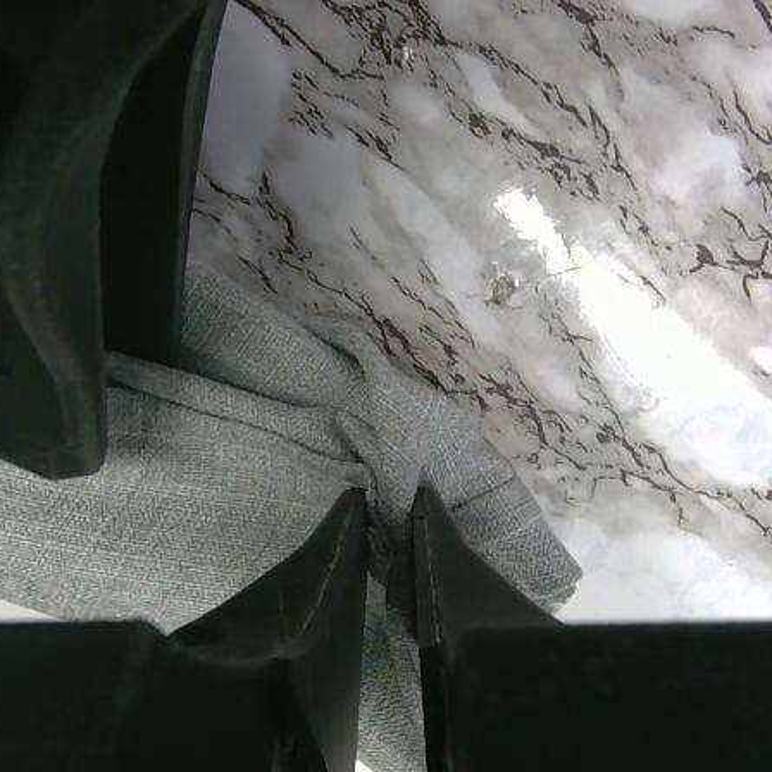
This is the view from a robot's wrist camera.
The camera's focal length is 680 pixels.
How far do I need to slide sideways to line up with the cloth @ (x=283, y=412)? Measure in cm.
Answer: 2.2 left
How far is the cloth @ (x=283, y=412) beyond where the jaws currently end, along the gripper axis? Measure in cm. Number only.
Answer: 1.0
